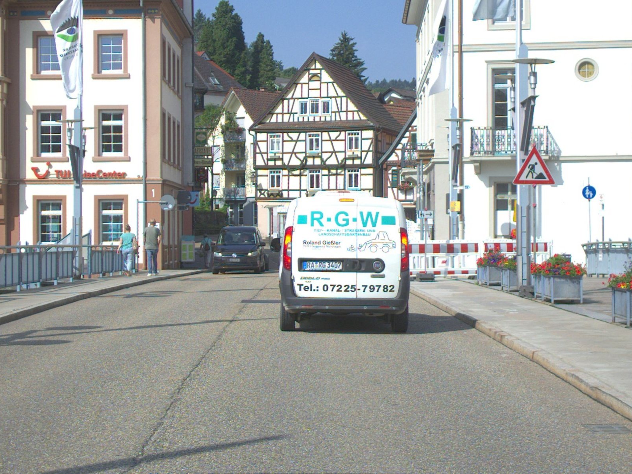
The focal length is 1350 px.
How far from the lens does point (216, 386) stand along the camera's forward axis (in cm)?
1225

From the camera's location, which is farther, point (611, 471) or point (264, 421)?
point (264, 421)

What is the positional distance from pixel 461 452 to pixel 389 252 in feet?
29.5

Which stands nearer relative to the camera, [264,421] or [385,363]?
[264,421]

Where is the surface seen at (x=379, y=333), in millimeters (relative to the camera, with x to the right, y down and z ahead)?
(868, 1307, 18513)

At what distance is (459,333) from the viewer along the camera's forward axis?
1865 centimetres

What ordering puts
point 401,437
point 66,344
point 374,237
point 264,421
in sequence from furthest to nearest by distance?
point 374,237 → point 66,344 → point 264,421 → point 401,437

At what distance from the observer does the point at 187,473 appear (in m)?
8.06

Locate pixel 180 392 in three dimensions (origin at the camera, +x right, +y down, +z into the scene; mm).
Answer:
(-1186, 1353, 11849)

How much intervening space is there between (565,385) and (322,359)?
316cm

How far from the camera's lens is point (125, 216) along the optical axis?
5313 cm

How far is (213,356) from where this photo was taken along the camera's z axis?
49.3 ft

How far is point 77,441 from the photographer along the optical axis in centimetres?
922

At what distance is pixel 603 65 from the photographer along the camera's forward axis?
42.3m

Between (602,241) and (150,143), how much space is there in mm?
19105

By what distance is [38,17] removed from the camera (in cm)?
5311

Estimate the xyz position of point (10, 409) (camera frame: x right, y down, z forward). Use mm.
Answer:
(-2450, 1373, 10803)

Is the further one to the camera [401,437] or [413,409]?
[413,409]

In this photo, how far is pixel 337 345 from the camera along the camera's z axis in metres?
16.4

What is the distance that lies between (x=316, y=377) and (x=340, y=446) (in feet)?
12.6

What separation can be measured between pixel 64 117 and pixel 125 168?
10.5 feet

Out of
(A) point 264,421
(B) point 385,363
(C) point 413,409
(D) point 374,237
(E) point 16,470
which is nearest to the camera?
(E) point 16,470

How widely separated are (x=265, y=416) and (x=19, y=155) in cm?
4408
